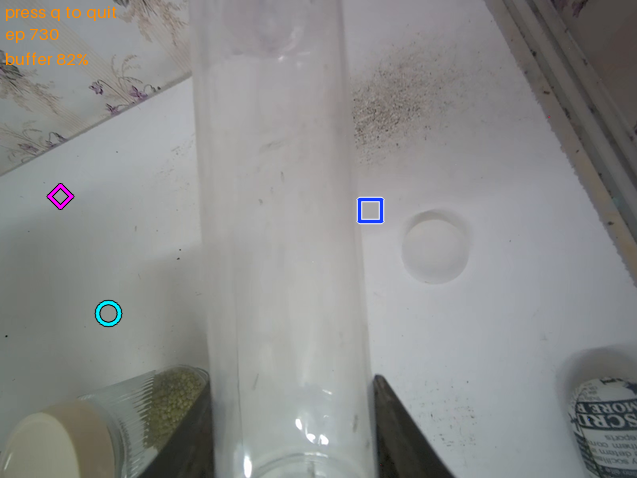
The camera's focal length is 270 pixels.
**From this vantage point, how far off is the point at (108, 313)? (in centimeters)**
~33.6 centimetres

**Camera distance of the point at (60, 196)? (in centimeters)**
~40.0 centimetres

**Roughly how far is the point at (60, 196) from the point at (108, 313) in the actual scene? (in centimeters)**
~21.6 centimetres

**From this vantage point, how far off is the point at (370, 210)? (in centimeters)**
~28.6 centimetres

